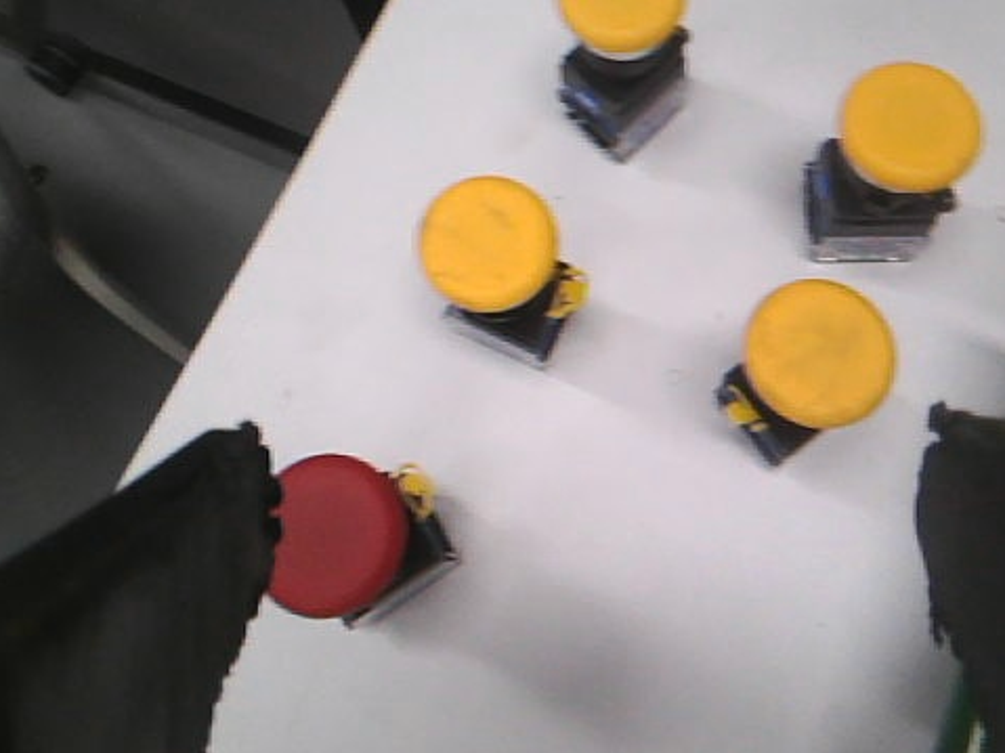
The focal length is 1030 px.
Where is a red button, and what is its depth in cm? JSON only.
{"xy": [345, 519], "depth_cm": 24.9}
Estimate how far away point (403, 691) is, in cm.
30.4
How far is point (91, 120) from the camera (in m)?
1.210
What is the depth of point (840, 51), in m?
0.370
